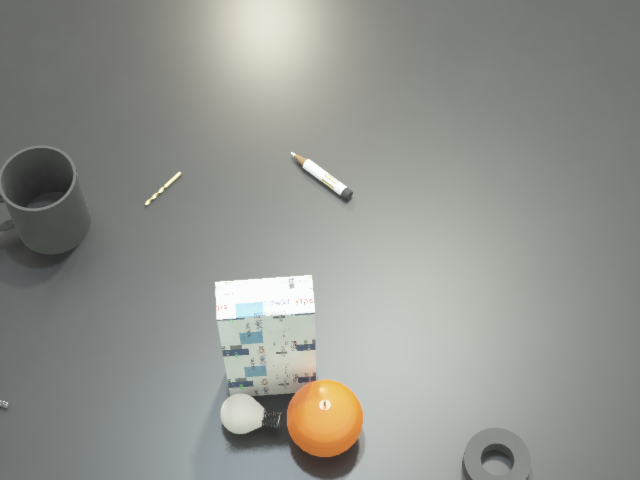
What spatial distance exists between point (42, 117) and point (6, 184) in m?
0.15

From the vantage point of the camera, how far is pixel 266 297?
1047 millimetres

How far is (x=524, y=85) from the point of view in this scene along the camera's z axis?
1382 millimetres

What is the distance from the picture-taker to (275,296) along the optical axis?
104.8cm

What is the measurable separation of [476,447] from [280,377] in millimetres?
199

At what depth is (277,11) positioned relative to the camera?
1437mm

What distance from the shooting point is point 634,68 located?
1.39 metres

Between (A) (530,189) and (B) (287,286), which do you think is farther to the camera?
(A) (530,189)

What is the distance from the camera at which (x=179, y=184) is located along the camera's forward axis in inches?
51.82

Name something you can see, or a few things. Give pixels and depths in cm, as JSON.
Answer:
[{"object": "marker", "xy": [324, 177], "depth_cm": 130.7}, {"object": "bulb", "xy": [247, 414], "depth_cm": 114.5}]

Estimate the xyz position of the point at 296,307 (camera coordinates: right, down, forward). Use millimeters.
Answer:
(-20, 59, 1042)

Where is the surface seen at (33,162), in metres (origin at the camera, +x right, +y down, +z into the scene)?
(-0.299, -0.081, 1.253)

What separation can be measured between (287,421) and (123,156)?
380 millimetres

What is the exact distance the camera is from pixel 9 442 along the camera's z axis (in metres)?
1.17

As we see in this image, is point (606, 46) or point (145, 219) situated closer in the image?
point (145, 219)

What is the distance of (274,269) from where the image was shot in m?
1.26

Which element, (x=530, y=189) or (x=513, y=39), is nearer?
(x=530, y=189)

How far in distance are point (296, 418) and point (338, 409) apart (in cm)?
4.1
